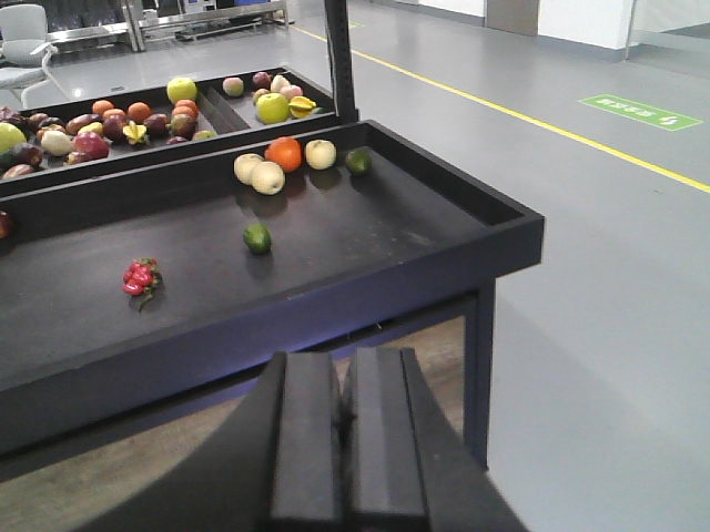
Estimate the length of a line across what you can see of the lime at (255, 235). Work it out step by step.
Physical size ≈ 6.5 cm
Edges: (250, 224), (265, 254)
Apparent size = √((265 − 250)² + (254 − 224)²) = 34 px
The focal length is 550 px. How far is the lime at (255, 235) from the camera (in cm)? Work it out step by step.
Depth = focal length × physical size ÷ apparent size = 550 × 6.5 ÷ 34 = 105.1 cm
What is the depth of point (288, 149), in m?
1.366
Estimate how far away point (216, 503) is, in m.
0.074
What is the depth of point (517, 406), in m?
1.530
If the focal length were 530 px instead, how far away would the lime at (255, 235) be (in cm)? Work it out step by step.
Depth = focal length × physical size ÷ apparent size = 530 × 6.5 ÷ 34 = 101.3 cm
